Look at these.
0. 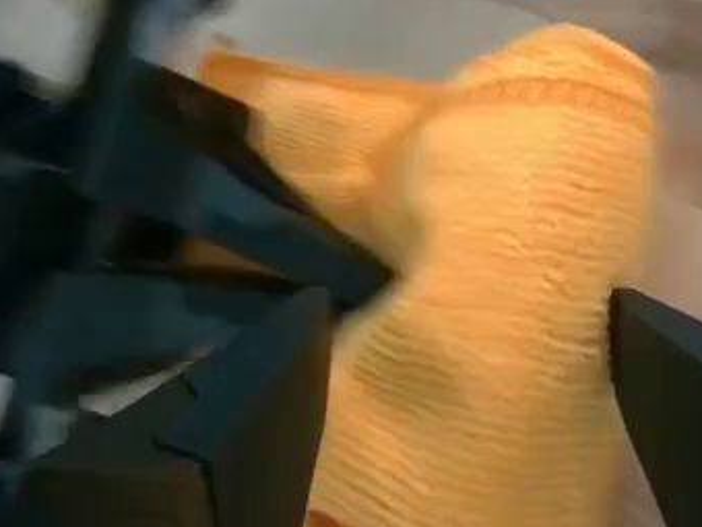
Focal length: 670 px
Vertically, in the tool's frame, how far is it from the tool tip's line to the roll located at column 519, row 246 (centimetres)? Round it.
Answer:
1 cm up
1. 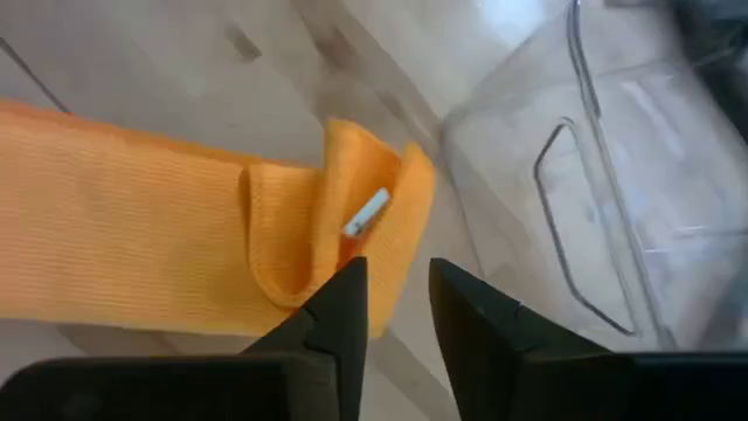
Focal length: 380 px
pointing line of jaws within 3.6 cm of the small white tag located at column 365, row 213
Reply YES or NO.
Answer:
YES
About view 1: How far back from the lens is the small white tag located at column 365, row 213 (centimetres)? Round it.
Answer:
Approx. 14 cm
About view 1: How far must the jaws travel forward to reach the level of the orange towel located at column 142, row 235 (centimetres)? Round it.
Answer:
Approx. 3 cm
